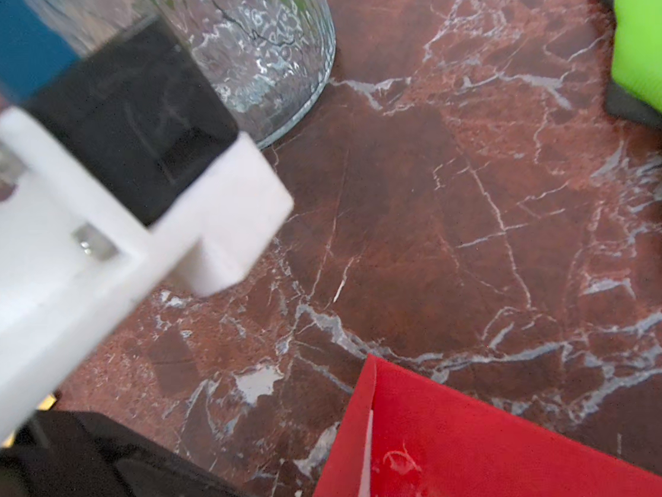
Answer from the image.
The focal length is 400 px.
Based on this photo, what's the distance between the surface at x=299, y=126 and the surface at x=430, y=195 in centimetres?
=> Approximately 8.6 cm
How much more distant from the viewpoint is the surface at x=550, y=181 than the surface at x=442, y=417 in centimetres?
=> Approximately 2.6 cm
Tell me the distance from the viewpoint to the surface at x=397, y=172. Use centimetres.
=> Approximately 19.0 cm
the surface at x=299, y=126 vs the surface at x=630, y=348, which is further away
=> The surface at x=299, y=126
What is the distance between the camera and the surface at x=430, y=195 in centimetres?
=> Approximately 17.9 cm
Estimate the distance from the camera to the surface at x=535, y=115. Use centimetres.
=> Approximately 17.6 cm
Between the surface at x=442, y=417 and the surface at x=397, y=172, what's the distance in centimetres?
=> Approximately 10.5 cm
